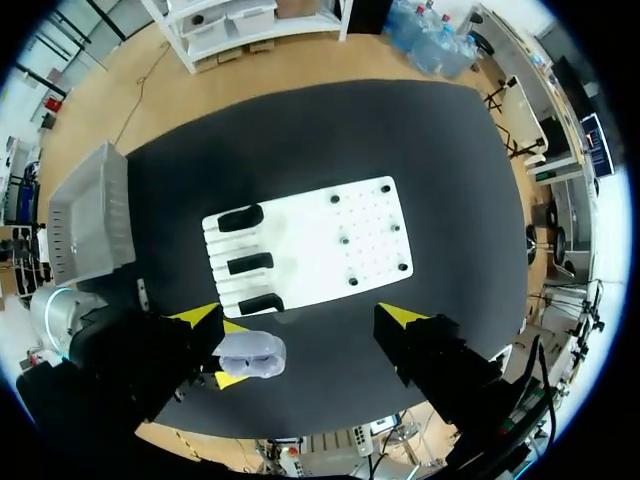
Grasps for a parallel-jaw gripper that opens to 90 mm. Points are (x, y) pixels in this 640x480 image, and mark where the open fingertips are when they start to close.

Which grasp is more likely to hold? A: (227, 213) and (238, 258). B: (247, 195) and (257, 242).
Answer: B

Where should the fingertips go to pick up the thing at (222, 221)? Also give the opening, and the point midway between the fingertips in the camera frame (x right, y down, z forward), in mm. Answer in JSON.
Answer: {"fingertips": [[240, 204], [247, 237]], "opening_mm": 48, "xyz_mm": [-88, -18, 286]}

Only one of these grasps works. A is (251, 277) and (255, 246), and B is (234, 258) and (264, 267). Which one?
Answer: A

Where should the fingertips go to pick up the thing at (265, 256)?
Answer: [[250, 247], [256, 276]]

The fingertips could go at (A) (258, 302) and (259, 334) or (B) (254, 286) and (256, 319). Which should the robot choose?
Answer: B

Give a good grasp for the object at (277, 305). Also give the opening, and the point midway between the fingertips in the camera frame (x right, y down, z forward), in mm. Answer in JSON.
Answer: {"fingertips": [[259, 288], [267, 314]], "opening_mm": 41, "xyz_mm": [-62, 96, 284]}

